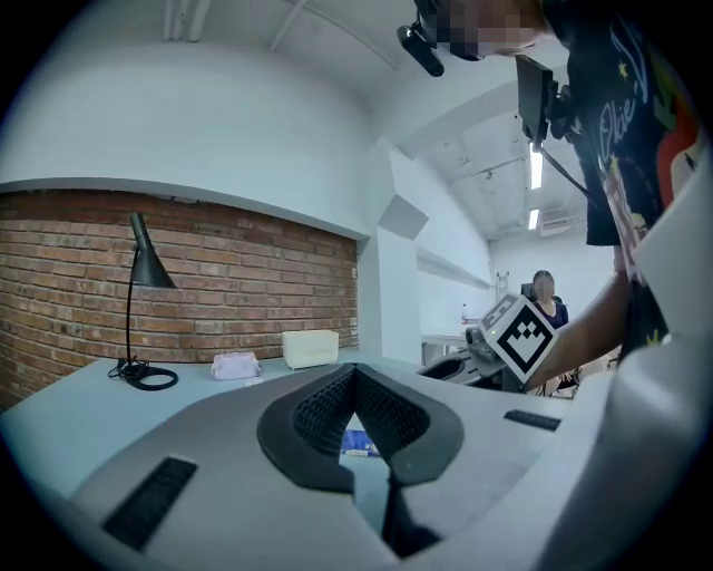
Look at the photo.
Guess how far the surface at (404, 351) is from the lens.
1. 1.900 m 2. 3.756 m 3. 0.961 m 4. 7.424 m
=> 3
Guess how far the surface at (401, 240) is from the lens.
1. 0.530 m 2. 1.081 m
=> 2
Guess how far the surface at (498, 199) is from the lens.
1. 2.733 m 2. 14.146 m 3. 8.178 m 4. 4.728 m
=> 1
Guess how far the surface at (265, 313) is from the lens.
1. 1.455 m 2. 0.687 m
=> 2
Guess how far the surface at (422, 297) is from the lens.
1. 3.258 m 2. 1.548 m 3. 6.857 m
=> 2
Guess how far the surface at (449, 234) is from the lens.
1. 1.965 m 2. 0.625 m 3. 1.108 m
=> 1
